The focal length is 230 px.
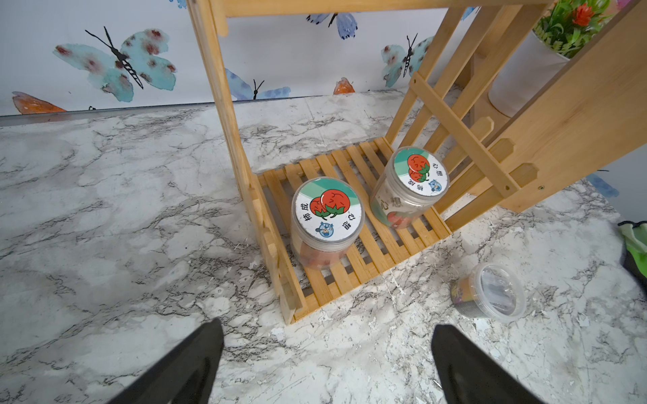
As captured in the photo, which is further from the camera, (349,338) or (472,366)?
(349,338)

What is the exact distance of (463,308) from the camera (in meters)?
0.32

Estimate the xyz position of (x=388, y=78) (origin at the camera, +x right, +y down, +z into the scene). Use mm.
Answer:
(149, -290, 551)

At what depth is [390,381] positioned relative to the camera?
0.920 ft

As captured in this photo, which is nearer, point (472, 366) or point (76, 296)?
point (472, 366)

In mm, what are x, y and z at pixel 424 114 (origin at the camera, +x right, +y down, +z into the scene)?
(150, -131, 349)

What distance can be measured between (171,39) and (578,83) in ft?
1.83

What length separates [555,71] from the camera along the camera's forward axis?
36.5cm

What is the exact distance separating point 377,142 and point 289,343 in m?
0.35

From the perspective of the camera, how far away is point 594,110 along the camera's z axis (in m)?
0.28

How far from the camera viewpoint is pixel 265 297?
0.975 feet

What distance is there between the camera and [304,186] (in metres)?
0.26

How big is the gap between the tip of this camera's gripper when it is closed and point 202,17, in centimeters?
13.8

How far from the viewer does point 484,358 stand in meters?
0.07

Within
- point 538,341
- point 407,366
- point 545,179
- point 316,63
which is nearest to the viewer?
point 407,366

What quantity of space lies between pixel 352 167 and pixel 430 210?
0.15m

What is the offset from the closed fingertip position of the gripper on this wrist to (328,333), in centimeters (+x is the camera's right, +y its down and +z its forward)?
(0.2, 10.3, 19.7)

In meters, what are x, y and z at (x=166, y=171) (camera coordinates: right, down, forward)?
(-0.250, -0.049, 0.353)

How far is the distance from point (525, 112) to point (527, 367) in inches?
13.02

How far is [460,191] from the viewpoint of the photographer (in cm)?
33.5

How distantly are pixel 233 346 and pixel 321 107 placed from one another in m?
0.43

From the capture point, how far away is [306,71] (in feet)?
1.54

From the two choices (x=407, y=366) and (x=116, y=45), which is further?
(x=116, y=45)

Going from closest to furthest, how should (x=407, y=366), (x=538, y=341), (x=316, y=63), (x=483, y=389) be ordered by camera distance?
(x=483, y=389)
(x=407, y=366)
(x=538, y=341)
(x=316, y=63)

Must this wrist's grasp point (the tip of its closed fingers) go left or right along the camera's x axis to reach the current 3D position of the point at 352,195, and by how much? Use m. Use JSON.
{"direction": "right", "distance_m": 0.030}

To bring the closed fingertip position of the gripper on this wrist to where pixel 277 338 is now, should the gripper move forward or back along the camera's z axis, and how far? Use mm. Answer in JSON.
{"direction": "forward", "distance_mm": 185}

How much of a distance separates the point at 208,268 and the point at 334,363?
197 millimetres
